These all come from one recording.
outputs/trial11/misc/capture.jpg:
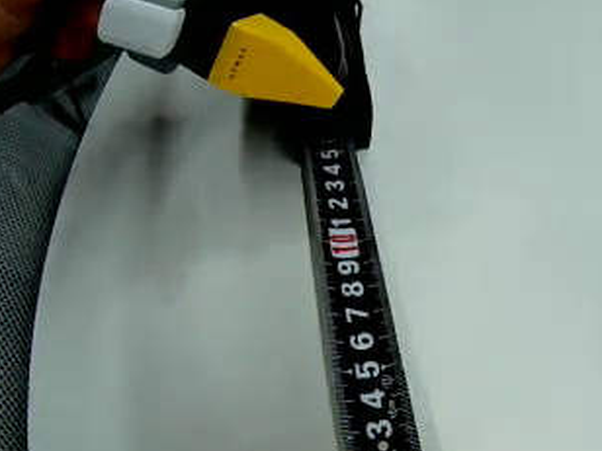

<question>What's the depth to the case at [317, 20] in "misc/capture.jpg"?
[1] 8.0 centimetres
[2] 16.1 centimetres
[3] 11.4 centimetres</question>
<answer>[2]</answer>
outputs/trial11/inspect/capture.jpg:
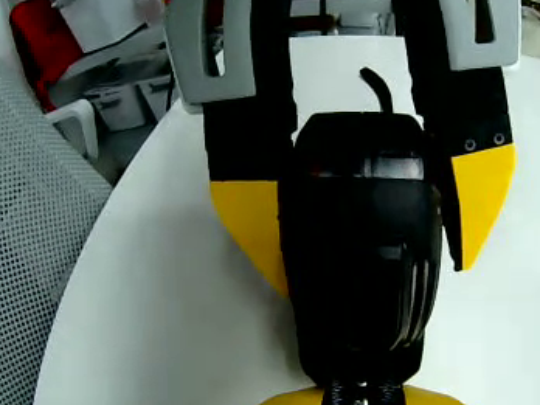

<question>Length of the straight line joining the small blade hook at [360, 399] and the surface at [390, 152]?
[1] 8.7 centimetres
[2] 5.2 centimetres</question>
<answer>[1]</answer>
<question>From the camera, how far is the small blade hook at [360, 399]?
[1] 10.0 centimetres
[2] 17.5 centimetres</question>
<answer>[1]</answer>
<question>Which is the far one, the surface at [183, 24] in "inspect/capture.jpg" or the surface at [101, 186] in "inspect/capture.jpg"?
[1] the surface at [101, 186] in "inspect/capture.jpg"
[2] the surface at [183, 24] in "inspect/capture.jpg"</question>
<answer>[1]</answer>
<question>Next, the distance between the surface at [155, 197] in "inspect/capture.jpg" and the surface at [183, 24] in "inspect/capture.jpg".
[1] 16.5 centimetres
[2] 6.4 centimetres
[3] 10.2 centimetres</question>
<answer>[1]</answer>
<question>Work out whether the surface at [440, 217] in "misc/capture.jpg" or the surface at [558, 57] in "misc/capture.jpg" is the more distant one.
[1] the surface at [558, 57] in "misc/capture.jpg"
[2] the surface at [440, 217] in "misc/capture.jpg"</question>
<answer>[1]</answer>
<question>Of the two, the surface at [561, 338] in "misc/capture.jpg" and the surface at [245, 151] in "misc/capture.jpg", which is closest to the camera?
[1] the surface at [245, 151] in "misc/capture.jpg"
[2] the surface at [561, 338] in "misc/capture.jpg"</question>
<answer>[2]</answer>
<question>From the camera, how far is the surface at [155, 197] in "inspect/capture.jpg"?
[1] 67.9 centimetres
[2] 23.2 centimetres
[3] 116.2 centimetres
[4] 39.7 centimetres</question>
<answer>[2]</answer>
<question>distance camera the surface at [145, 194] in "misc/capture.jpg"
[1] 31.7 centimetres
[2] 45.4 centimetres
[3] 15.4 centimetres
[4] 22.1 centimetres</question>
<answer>[4]</answer>
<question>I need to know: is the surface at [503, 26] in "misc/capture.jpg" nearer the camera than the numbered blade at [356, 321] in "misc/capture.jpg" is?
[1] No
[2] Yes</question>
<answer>[1]</answer>
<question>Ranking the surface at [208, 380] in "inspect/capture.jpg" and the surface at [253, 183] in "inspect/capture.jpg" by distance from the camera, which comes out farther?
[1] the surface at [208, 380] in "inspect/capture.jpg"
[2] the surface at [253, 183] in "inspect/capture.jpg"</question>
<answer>[1]</answer>
